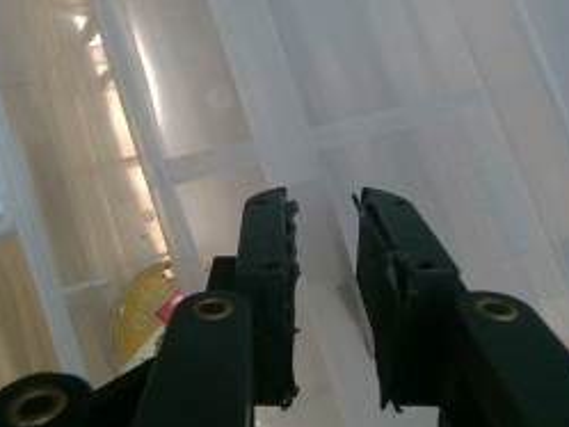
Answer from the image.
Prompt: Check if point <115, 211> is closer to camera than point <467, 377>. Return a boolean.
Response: False

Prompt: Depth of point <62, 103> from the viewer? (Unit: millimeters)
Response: 260

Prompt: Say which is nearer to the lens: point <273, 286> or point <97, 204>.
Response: point <273, 286>

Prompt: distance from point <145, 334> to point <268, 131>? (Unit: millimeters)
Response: 126

